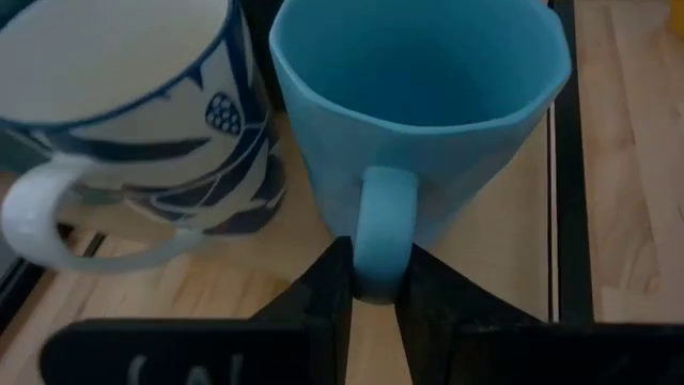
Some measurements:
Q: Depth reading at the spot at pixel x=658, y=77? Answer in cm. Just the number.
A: 39.5
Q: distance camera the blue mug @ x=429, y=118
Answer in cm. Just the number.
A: 15.8
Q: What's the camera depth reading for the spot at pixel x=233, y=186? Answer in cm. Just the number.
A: 14.2
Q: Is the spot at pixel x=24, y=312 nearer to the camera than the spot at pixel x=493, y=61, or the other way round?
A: spot at pixel x=493, y=61
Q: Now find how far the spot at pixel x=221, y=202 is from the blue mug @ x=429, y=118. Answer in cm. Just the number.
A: 9.9
